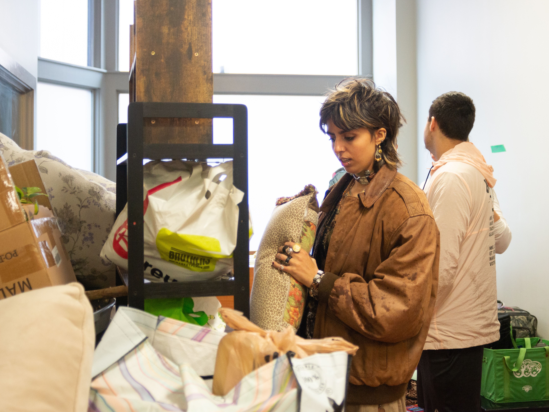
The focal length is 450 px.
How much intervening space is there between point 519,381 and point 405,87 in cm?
292

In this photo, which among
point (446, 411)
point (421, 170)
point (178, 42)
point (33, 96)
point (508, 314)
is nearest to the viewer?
point (178, 42)

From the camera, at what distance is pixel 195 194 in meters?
0.89

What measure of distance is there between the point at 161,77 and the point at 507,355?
2.33 m

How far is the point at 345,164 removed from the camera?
131 centimetres

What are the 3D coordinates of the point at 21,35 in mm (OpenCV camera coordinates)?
(-1794, -1206, 3185)

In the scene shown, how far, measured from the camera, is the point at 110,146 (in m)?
4.62

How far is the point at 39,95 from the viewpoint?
160 inches

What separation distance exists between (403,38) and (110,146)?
3.13m

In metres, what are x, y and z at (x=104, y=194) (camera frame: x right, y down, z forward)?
(-0.53, -0.04, 1.39)

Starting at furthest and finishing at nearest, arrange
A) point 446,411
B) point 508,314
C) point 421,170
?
point 421,170
point 508,314
point 446,411

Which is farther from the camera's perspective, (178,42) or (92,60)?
(92,60)

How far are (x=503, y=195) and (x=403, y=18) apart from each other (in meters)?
2.21

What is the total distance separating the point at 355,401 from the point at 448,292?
35.3 inches

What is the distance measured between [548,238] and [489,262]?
3.06 ft

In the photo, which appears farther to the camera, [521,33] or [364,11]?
[364,11]

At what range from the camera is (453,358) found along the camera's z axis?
181cm

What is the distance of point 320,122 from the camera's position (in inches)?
54.2

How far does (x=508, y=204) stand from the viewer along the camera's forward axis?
3001 mm

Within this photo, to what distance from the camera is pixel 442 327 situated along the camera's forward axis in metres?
1.83

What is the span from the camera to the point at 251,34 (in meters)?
4.81

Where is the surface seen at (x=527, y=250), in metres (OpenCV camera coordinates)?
(1.58, 0.28, 2.79)

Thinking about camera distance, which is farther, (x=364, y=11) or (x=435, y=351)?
(x=364, y=11)
